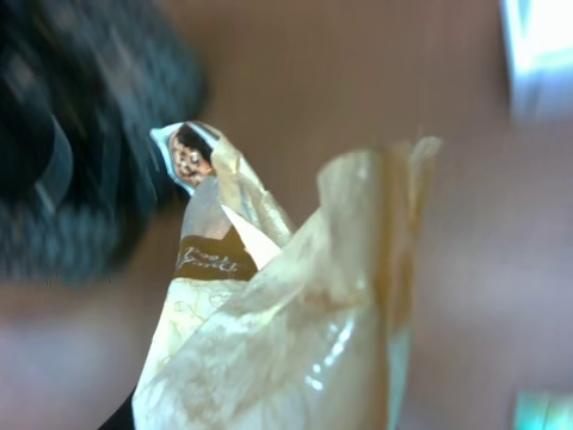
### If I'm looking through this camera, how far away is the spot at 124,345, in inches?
19.1

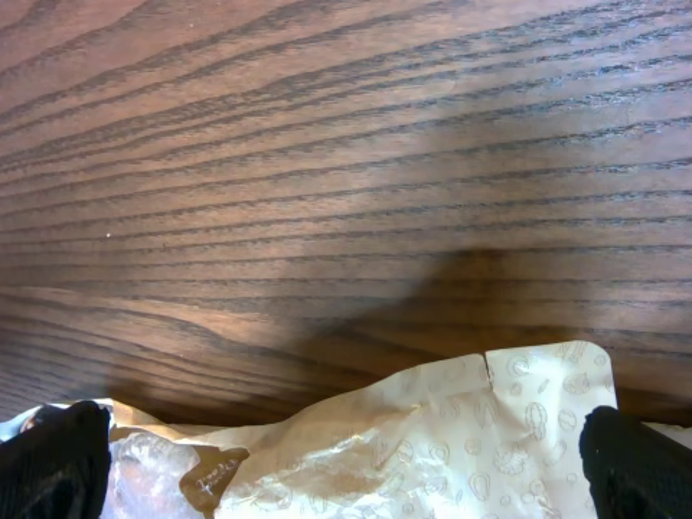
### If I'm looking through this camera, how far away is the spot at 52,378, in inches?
8.3

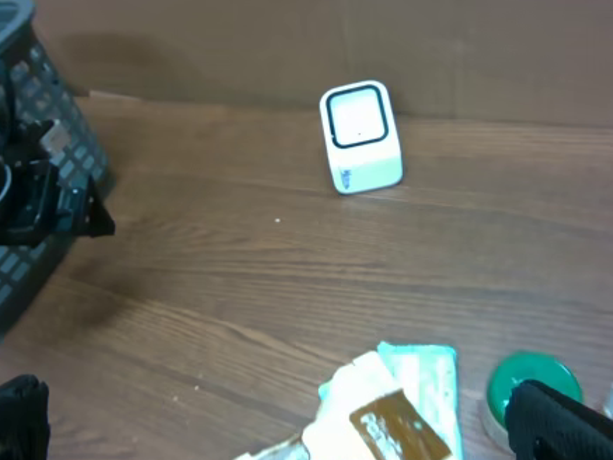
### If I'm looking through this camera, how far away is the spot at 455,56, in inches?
22.8

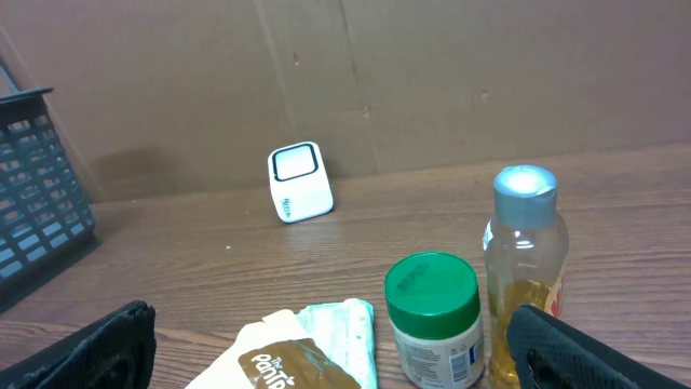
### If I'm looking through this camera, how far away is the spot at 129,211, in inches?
31.4

